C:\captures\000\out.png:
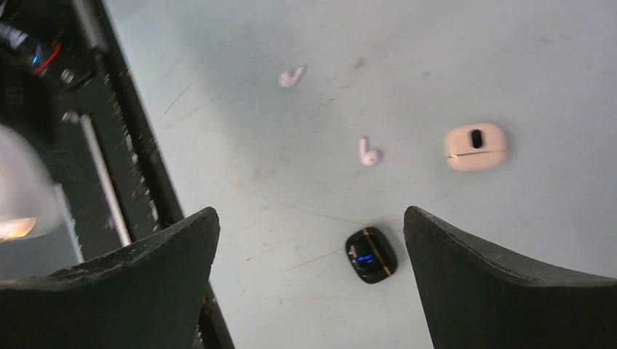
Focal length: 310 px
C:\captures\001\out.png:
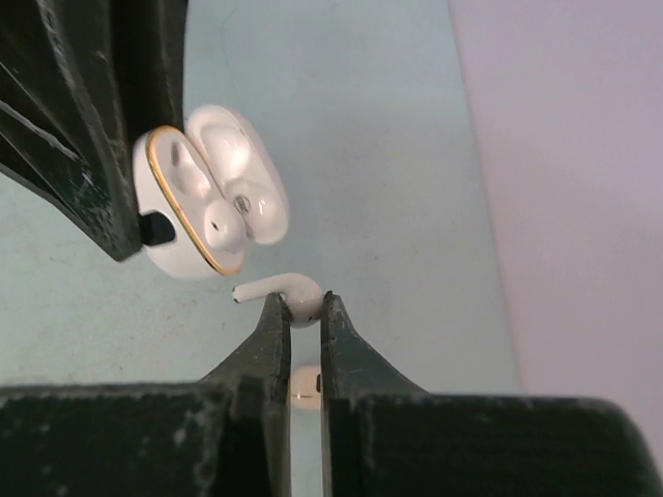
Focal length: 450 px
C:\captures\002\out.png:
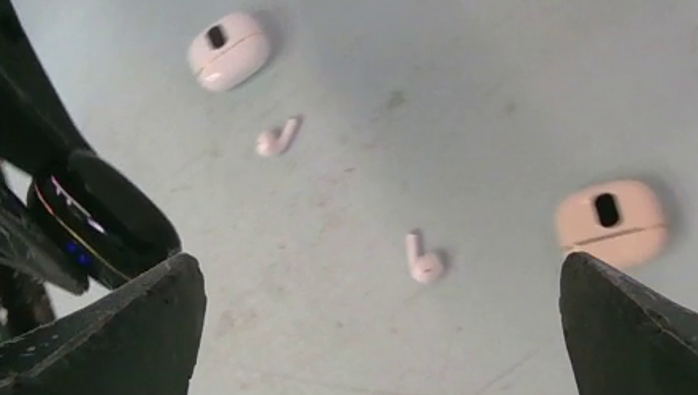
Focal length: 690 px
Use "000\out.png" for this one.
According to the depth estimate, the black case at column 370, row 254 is 30.6 cm from the camera.
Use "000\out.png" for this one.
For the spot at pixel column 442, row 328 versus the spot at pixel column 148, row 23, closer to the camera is the spot at pixel column 442, row 328.
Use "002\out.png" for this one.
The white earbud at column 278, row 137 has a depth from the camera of 44.2 cm.
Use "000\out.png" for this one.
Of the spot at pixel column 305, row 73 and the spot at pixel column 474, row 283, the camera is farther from the spot at pixel column 305, row 73.
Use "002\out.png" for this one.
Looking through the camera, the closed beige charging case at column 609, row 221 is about 34.0 cm away.
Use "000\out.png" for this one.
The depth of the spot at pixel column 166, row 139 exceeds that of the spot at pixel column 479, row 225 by 8.6 cm.
